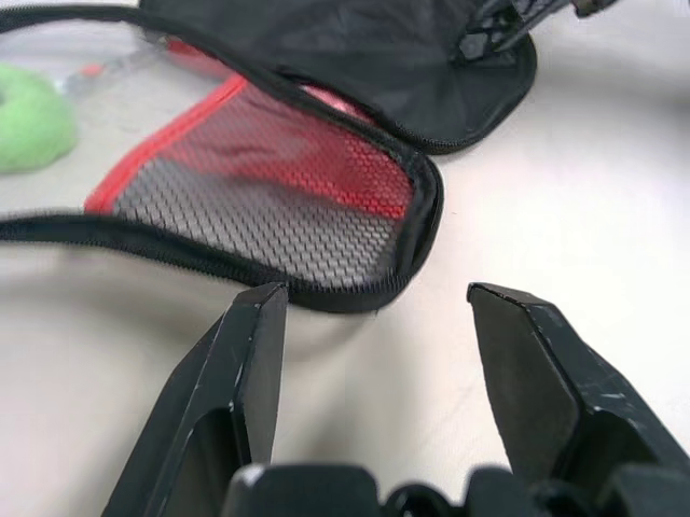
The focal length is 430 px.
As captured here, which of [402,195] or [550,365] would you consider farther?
[402,195]

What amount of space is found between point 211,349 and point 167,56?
0.240 meters

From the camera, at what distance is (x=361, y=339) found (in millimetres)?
149

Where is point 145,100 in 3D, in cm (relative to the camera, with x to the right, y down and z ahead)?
(-10.7, -8.6, 22.7)

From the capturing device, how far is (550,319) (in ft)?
0.248

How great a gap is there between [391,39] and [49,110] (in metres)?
0.191

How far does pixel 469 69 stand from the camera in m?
0.252

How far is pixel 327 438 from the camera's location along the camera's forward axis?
5.15 inches

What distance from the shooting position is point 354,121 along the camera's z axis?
20.0 cm

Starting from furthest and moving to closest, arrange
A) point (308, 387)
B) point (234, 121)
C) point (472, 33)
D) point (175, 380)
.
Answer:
point (472, 33), point (234, 121), point (308, 387), point (175, 380)

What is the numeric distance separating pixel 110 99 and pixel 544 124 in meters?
0.240

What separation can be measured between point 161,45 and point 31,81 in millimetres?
76

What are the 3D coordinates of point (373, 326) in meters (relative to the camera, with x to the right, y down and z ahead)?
(0.010, 0.024, 0.152)

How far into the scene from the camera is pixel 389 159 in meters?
0.192

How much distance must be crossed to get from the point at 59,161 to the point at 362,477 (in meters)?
0.209

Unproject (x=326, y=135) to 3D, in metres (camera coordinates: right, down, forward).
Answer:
(-0.008, -0.057, 0.195)

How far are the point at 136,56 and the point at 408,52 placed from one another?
0.162 metres

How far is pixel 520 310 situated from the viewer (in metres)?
0.079

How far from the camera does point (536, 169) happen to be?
0.706 feet

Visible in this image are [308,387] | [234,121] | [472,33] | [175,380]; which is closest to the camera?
[175,380]

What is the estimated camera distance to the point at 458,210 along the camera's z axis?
0.192m

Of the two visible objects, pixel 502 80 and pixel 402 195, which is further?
pixel 502 80

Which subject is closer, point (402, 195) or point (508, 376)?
point (508, 376)
